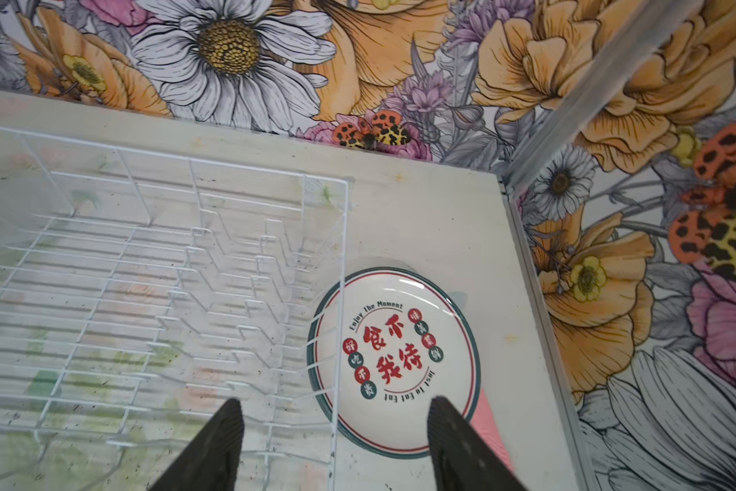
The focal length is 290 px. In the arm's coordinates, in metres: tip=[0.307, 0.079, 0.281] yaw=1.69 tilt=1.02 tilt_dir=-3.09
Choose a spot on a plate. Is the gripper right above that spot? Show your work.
Plate: at (408, 352)
Going straight down, the gripper lands at: (306, 430)
Gap right in the picture: about 0.121 m
Gap up in the picture: about 0.075 m
Picture right, in the arm's axes = (cos(yaw), sin(yaw)) = (cos(1.69), sin(1.69)) = (-0.119, 0.993)
Picture up, in the arm's axes = (-sin(yaw), cos(yaw)) = (-0.993, -0.119)
Move = gap right * picture right + gap up * picture up = 0.121 * (-0.119, 0.993) + 0.075 * (-0.993, -0.119) = (-0.089, 0.111) m
Goal = tip + move = (0.307, 0.079) + (-0.089, 0.111) = (0.218, 0.190) m
Distance to move = sqrt((-0.089)^2 + 0.111^2) = 0.142 m
Lined up (within 0.02 m)? 0.142 >= 0.02, so no
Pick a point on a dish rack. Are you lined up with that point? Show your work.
Dish rack: at (133, 274)
Going straight down, the gripper lands at: (306, 430)
Gap right in the picture: about -0.240 m
Gap up in the picture: about 0.170 m
Picture right, in the arm's axes = (cos(yaw), sin(yaw)) = (cos(1.69), sin(1.69)) = (-0.119, 0.993)
Picture up, in the arm's axes = (-sin(yaw), cos(yaw)) = (-0.993, -0.119)
Move = gap right * picture right + gap up * picture up = -0.240 * (-0.119, 0.993) + 0.170 * (-0.993, -0.119) = (-0.140, -0.259) m
Goal = tip + move = (0.307, 0.079) + (-0.140, -0.259) = (0.167, -0.180) m
Distance to move = sqrt((-0.140)^2 + (-0.259)^2) = 0.294 m
Lined up (within 0.02 m)? 0.294 >= 0.02, so no
